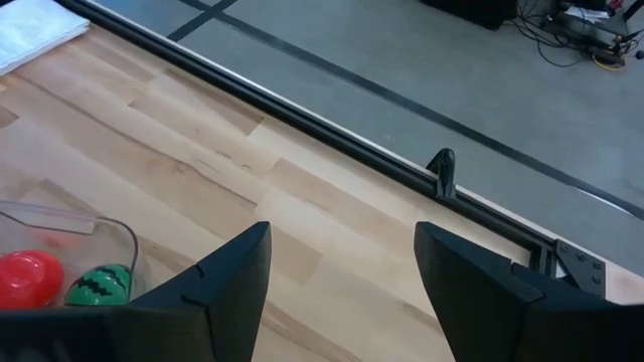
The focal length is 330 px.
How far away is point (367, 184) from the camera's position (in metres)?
0.430

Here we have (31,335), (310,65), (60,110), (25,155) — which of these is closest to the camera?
(31,335)

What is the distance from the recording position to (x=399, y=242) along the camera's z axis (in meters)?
0.393

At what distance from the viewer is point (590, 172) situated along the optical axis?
67.86 inches

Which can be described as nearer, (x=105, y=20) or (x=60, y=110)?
(x=60, y=110)

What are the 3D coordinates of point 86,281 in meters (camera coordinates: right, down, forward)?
(-0.194, 0.085, 0.268)

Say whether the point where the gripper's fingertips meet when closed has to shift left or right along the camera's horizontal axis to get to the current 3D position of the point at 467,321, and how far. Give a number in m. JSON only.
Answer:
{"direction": "right", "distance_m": 0.024}

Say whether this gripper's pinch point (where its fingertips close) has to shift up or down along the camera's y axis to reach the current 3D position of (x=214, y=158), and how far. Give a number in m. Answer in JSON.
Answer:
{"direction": "up", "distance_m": 0.044}

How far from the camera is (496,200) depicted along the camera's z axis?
1.535 metres

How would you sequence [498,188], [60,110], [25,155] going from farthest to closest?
[498,188]
[60,110]
[25,155]

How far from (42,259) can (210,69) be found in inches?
12.38

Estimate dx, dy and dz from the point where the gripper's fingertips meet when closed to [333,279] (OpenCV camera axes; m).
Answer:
(0.003, 0.091, 0.250)

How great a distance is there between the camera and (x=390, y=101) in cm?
178.5

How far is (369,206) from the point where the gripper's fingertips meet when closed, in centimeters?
30.9

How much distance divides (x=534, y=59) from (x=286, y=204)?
249.2 centimetres

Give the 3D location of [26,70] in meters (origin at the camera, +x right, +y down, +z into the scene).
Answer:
(-0.404, -0.148, 0.446)

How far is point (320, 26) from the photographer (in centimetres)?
205.4

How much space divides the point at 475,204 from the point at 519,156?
155.2 centimetres

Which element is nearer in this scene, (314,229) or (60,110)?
(314,229)

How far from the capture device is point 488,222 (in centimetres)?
41.5

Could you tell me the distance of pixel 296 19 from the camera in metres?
2.057

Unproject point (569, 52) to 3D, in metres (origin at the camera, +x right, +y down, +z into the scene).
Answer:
(1.770, -0.898, 2.314)

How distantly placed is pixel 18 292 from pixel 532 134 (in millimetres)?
2136

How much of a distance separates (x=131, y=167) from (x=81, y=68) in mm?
195

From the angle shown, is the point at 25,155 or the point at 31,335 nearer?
the point at 31,335

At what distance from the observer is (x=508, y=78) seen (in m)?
2.058

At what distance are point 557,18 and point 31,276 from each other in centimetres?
314.3
